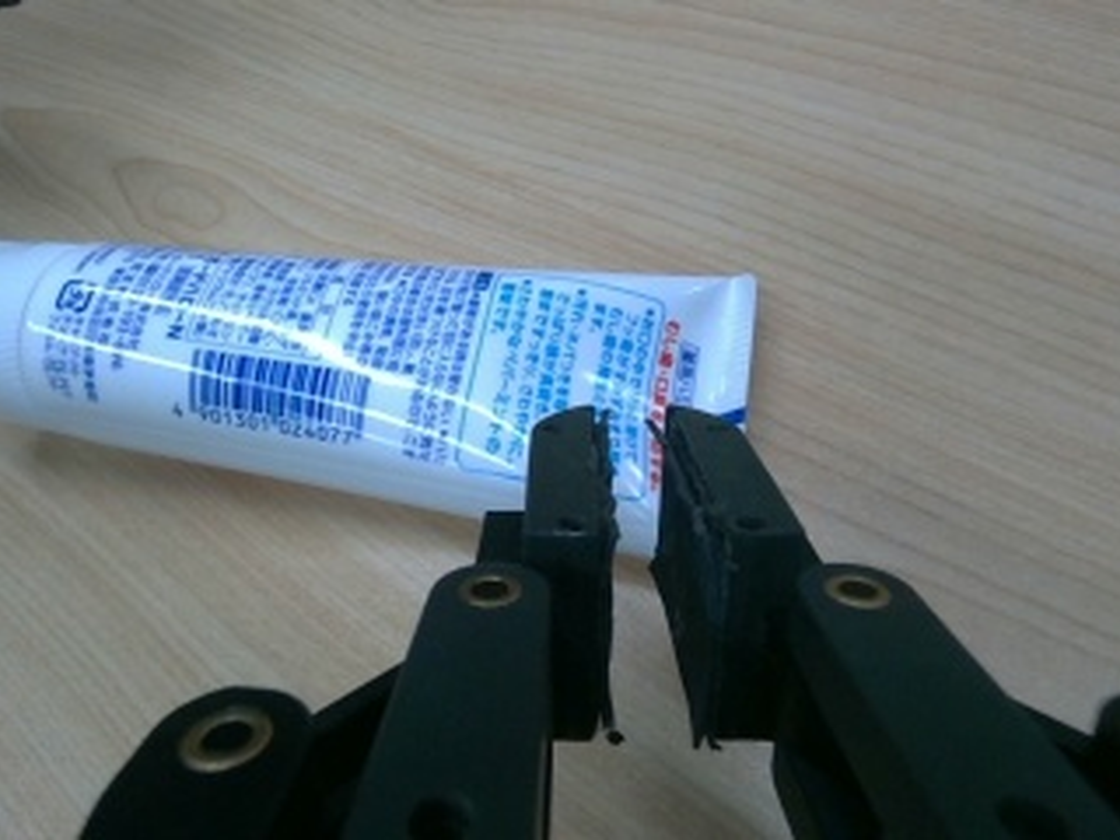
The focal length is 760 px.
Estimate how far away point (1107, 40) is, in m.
0.177
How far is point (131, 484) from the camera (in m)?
0.160
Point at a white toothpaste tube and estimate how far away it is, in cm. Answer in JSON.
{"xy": [348, 376], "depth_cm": 13.0}
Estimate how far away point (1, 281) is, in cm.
13.8
